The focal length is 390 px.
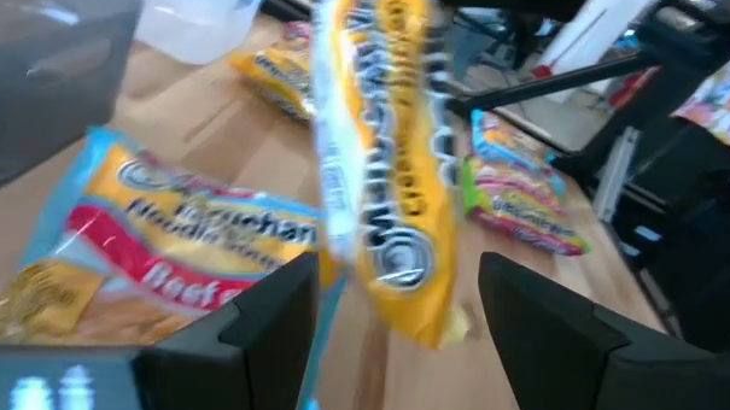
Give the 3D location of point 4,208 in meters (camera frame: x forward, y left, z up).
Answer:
(0.192, 0.177, -0.001)

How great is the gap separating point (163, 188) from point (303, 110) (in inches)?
8.14

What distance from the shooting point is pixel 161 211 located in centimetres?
16.9

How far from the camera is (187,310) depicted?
0.15 m

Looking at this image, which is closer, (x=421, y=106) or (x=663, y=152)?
(x=421, y=106)

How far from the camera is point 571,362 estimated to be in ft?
0.22

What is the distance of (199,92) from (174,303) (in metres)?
0.25

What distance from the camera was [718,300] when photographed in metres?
2.21

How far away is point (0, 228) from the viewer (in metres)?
0.18

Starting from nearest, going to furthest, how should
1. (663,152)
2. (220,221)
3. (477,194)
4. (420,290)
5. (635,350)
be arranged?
(635,350) → (420,290) → (220,221) → (477,194) → (663,152)

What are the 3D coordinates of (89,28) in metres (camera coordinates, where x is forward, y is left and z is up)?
(0.198, 0.140, 0.090)

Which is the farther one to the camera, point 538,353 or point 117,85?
point 117,85

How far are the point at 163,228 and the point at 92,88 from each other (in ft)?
0.41

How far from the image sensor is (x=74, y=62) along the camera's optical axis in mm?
201

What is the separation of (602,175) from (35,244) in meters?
0.70

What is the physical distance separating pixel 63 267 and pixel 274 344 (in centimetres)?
11.6

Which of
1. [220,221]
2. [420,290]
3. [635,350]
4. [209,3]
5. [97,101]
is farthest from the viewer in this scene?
[209,3]

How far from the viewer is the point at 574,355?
66 mm

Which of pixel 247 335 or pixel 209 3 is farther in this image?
pixel 209 3

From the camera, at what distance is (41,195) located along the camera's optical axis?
0.20m

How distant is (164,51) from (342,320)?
0.30 m

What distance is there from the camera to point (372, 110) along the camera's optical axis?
4.04 inches

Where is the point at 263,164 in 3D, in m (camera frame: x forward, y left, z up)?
(0.309, 0.080, 0.032)
